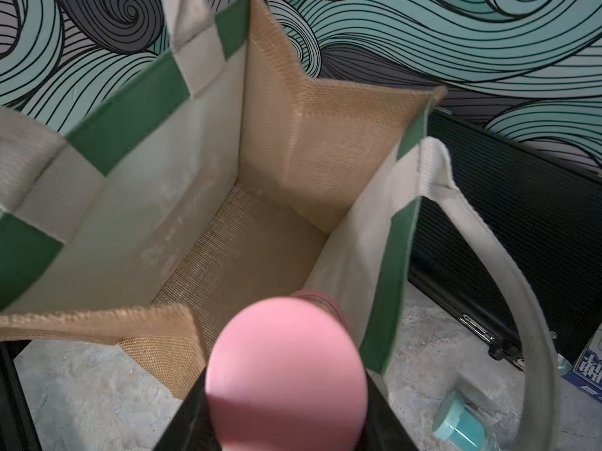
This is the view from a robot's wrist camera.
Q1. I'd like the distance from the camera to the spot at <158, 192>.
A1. Close to 20.2 centimeters.

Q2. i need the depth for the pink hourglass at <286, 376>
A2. 7.3 centimeters.

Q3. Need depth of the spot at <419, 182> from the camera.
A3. I'd say 15.3 centimeters.

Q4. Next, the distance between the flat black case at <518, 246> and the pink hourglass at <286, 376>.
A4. Somewhere around 32.9 centimeters.

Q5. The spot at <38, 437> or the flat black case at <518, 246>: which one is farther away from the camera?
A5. The spot at <38, 437> is farther.

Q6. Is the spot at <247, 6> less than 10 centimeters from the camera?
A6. no

